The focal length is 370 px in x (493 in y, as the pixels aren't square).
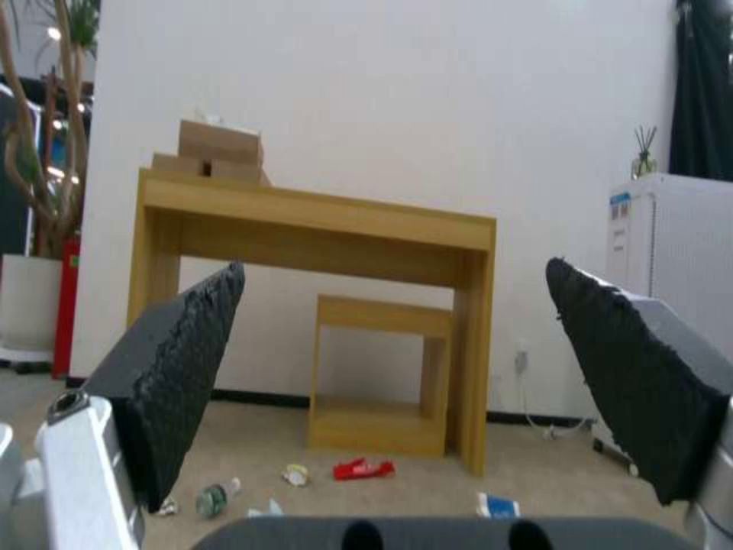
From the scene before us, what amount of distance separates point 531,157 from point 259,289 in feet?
5.478

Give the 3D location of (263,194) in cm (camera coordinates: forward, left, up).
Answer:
(138.6, 39.2, 22.6)

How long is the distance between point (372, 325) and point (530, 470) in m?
0.808

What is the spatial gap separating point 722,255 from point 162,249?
2.409 m

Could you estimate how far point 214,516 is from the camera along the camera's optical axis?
1024 mm

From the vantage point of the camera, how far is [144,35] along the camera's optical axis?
1911 millimetres

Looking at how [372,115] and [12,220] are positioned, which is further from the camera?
[12,220]

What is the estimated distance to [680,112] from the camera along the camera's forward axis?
2279 millimetres

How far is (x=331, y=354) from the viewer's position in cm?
201.0

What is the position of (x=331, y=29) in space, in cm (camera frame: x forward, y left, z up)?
(203.0, 19.7, 101.6)

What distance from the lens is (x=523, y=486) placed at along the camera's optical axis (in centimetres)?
140.8

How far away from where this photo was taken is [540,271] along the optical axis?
7.093ft

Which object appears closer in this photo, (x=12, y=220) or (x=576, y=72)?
(x=576, y=72)

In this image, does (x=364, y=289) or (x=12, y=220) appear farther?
(x=12, y=220)

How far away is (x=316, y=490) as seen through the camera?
121.4 cm

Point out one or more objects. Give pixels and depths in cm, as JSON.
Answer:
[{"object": "small wooden stool", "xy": [382, 367], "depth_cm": 203.7}, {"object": "wooden counter", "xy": [321, 221], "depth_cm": 140.8}]

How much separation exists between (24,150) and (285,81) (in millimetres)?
1487

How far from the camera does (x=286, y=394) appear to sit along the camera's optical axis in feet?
6.449
